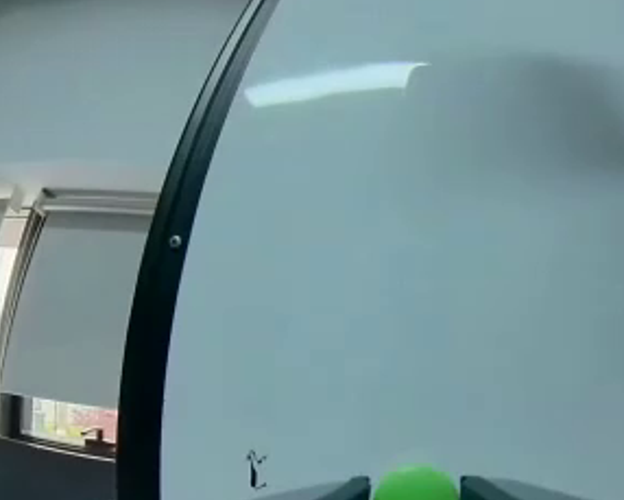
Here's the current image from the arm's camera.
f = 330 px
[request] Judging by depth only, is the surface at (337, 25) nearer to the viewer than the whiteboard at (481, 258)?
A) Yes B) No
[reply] B
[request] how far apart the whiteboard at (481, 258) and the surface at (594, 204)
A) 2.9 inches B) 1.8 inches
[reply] A
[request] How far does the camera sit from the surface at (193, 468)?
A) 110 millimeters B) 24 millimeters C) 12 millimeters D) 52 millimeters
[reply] A
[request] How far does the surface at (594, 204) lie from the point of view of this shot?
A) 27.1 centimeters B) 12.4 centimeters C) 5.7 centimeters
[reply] B
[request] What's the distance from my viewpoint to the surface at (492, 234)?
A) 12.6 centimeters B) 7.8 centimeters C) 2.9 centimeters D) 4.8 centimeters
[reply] A
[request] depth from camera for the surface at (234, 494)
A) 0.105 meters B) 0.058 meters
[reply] A
